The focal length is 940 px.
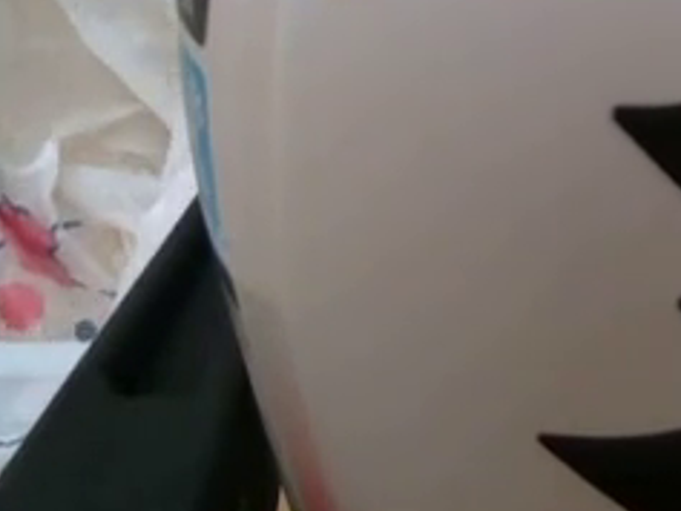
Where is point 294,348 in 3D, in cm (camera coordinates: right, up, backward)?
(-0.3, -0.7, -7.1)

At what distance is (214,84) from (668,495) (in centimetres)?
4.4

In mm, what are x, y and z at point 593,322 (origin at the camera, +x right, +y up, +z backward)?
(17, -5, -61)

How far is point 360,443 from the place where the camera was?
73mm

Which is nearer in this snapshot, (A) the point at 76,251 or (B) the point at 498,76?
(B) the point at 498,76

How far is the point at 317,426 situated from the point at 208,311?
0.90 inches

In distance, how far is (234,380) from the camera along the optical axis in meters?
0.085

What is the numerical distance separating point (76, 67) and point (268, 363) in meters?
0.379

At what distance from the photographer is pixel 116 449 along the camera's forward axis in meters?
0.079

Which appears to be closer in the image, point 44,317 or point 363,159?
point 363,159

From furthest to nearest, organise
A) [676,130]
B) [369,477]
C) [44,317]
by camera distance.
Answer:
[44,317], [369,477], [676,130]

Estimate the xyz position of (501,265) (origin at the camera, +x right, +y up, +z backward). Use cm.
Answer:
(1.0, -0.1, -6.1)

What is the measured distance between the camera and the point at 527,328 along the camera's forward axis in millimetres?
62

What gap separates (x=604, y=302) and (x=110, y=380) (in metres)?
0.045

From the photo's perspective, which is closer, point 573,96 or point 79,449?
point 573,96

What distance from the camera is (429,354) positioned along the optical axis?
6.6cm

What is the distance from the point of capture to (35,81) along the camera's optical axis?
1.364 ft

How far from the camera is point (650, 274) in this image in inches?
2.30

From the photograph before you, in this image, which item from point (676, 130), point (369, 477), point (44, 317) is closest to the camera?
point (676, 130)

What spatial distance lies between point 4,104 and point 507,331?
37.3 cm

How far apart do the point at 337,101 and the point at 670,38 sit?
21mm

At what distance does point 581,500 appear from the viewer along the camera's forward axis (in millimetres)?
69

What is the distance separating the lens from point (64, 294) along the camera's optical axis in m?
0.363
